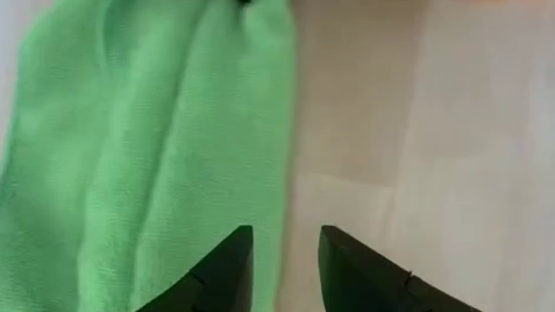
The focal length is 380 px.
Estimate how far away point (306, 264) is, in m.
0.16
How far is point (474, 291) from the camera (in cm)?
15.1
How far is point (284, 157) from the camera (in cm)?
16.5
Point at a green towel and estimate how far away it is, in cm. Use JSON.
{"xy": [147, 155], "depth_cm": 16.0}
